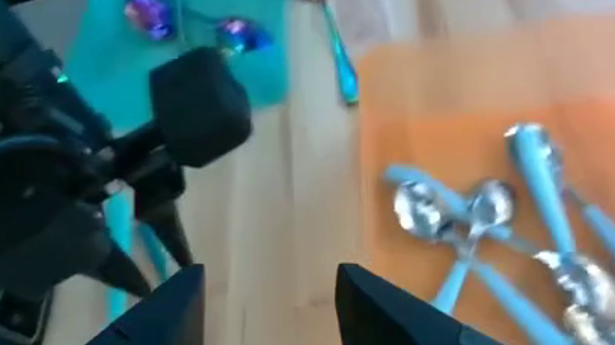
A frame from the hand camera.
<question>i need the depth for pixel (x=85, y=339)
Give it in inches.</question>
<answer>Roughly 12.7 in.</answer>
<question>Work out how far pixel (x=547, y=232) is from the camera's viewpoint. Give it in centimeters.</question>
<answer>Depth: 31.5 cm.</answer>
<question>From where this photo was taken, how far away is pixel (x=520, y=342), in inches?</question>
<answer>Depth: 11.2 in.</answer>
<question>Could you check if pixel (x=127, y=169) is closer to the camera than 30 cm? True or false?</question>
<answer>True</answer>
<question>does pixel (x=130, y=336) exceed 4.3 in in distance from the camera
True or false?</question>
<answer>False</answer>
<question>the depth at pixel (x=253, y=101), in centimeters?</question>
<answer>41.2 cm from the camera.</answer>
